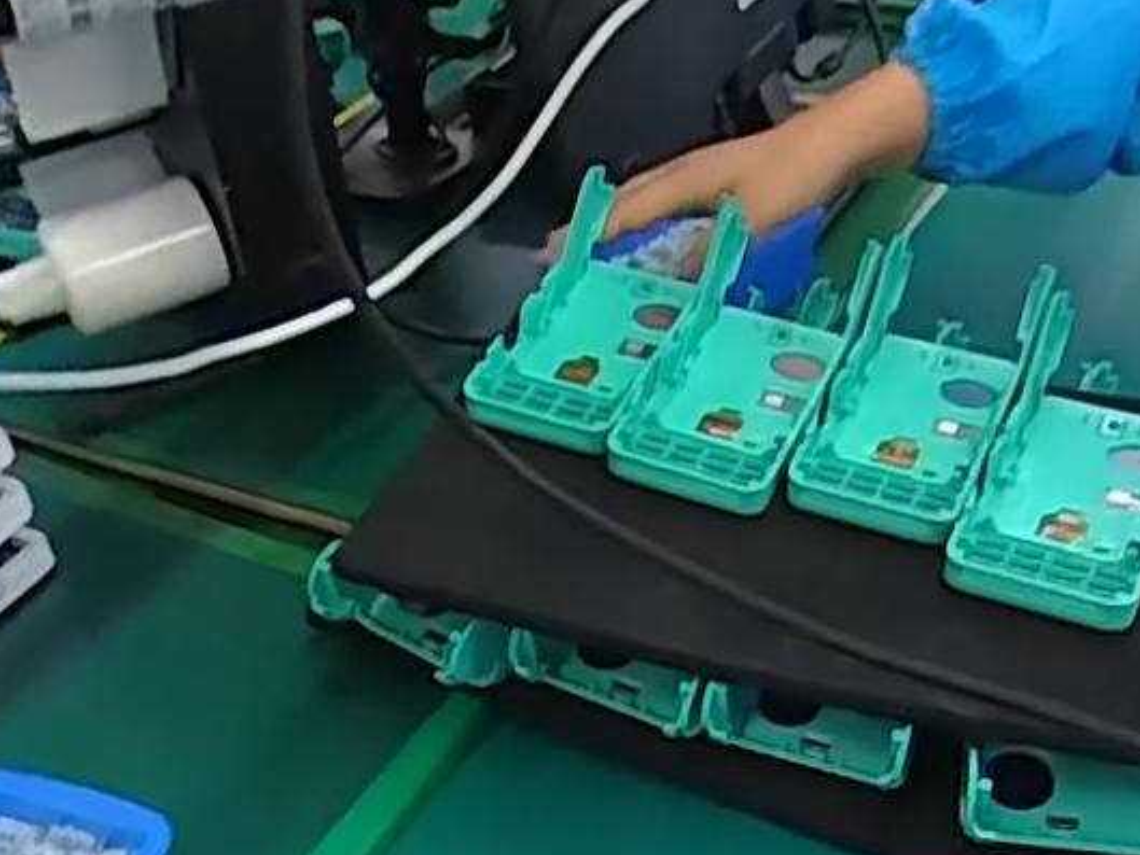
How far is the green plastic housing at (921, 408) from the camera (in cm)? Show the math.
Edges: (1043, 268), (924, 544)
Real size ≈ 13.7 cm
Size in pixels = √((1043 − 924)² + (544 − 268)²) = 301 px
Focal length ≈ 1380 px
Depth = focal length × real size ÷ size in pixels = 1380 × 13.7 ÷ 301 = 62.8 cm
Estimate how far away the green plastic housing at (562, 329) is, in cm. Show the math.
Edges: (615, 188), (476, 422)
Real size ≈ 13.1 cm
Size in pixels = √((615 − 476)² + (422 − 188)²) = 272 px
Depth = focal length × real size ÷ size in pixels = 1380 × 13.1 ÷ 272 = 66.5 cm
